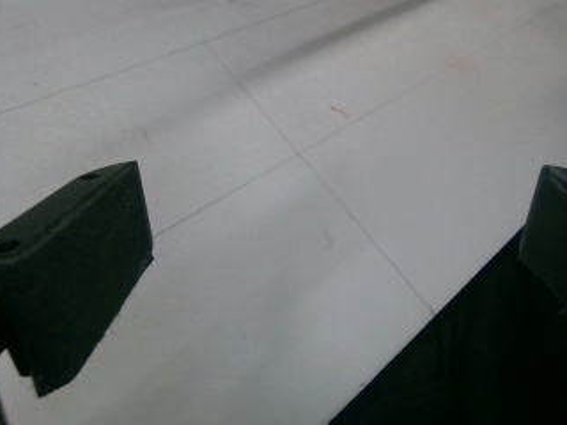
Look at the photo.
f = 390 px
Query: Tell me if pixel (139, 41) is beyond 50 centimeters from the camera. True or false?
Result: False
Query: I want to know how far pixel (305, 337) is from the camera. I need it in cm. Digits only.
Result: 16.8
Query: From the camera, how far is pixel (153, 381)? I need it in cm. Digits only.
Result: 15.1
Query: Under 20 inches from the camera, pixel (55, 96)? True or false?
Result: True
